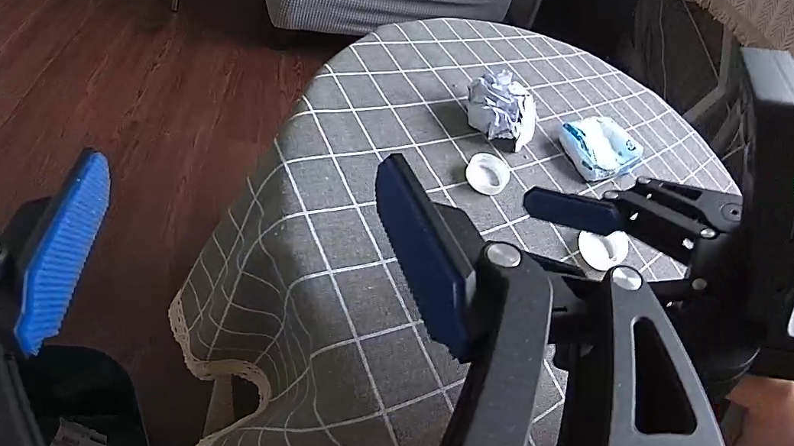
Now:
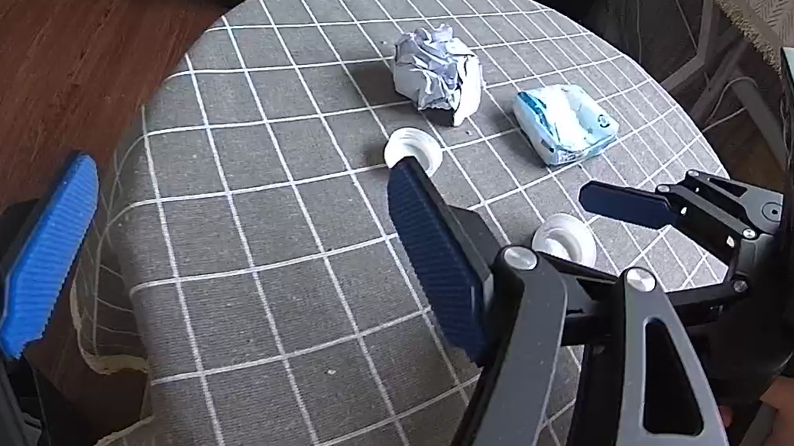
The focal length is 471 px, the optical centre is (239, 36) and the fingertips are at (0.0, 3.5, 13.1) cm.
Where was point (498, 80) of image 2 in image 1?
[546, 114]
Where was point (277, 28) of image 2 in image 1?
[372, 75]
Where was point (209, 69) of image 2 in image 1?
[326, 109]
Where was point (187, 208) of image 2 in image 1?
[328, 218]
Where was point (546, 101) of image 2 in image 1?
[585, 130]
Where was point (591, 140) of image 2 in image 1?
[621, 160]
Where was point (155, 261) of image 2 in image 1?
[311, 259]
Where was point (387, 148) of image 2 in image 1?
[467, 169]
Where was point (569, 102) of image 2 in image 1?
[603, 131]
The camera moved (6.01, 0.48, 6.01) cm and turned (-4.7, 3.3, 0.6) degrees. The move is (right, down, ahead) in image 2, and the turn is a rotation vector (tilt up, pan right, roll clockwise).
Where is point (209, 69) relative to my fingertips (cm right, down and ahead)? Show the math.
Match in image 1: (326, 109)
Lens distortion: small
With the camera's turn undone = (326, 109) rotated by (4.7, -3.3, -0.6) degrees = (298, 69)
Shift in x = 298 − 209 = 89 px
Pixels from centre = 298 − 239 = 59 px
Depth = (focal length × move right − pixels from centre × move ahead) ÷ shift = (471 × 6.01 − 59 × 6.01) ÷ 89 = (2830.71 − 354.59) ÷ 89 = 2476.12 ÷ 89 = 27.8 cm
Right of the camera = (x − centre x) × depth ÷ focal length = (209 − 239) × 27.8 ÷ 471 = -1.8 cm
Down from the camera = (y − centre y) × depth ÷ focal length = (69 − 36) × 27.8 ÷ 471 = 1.9 cm
Offset = (right, down, depth) − fingertips = (-1.8, 1.9, 27.8) − (0.0, 3.5, 13.1) = (-1.8, -1.6, 14.7) cm
If I closed now, would that point be between the fingertips? no
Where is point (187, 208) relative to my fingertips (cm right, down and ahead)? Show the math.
Match in image 1: (328, 218)
Lens distortion: too large to triangulate
Estimated depth ≈ 20.0 cm
Right of the camera ≈ -2.3 cm
Down from the camera ≈ 7.7 cm
Offset = (right, down, depth) − fingertips = (-2.3, 7.7, 20.0) − (0.0, 3.5, 13.1) = (-2.3, 4.2, 6.9) cm
If I closed now, would that point be between the fingertips? no
